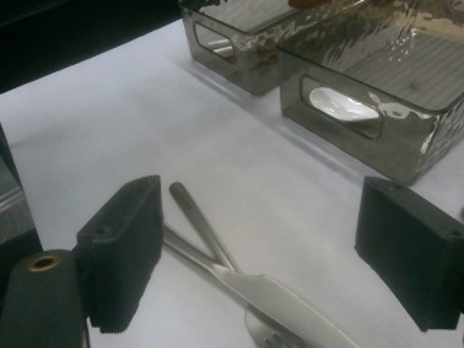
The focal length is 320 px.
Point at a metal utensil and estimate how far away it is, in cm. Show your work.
Position in the image: (264, 293)
Edges: (249, 303), (267, 277)
Size in the image = sqrt((267 - 249)^2 + (303 - 277)^2) = 32 px
Real size ≈ 2.1 cm
Depth = focal length * real size / size in the image = 320 * 2.1 / 32 = 21.0 cm
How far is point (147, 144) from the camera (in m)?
0.339
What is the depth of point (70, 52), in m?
1.124
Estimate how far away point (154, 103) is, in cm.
38.7
